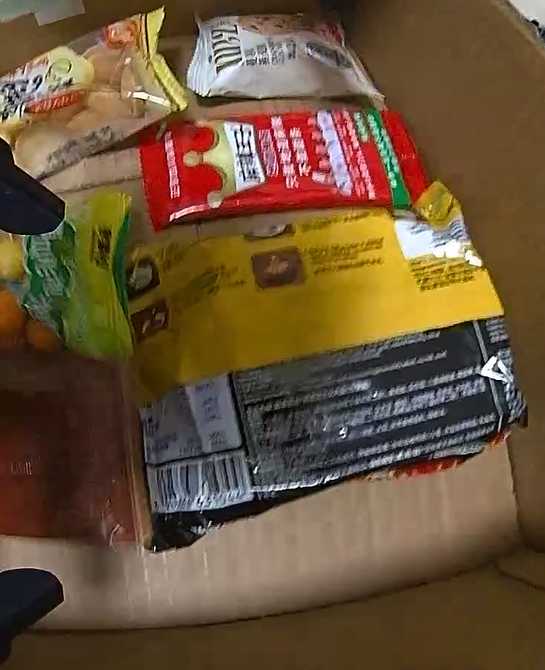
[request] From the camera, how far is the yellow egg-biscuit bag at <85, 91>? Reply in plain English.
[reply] The depth is 18.3cm.
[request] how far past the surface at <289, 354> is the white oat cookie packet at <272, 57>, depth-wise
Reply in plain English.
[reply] Depth difference is 6.8cm.
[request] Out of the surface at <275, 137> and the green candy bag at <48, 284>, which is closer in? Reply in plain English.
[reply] The green candy bag at <48, 284>, it seems.
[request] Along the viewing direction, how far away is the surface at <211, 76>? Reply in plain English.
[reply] 22.4cm, roughly.
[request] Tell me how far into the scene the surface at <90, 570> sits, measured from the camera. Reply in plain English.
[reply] The camera is 15.3cm from the surface at <90, 570>.
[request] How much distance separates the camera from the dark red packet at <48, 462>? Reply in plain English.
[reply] The depth is 15.9cm.
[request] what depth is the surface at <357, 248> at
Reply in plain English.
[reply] Roughly 17.5cm from the viewpoint.
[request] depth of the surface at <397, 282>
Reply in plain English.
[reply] About 16.9cm from the camera.
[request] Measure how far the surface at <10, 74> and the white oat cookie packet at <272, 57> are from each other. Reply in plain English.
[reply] 14.2cm
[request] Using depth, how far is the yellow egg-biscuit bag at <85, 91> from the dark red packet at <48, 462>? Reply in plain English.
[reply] My estimate is 17.2cm.
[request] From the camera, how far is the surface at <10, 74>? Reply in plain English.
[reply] 18.0cm.
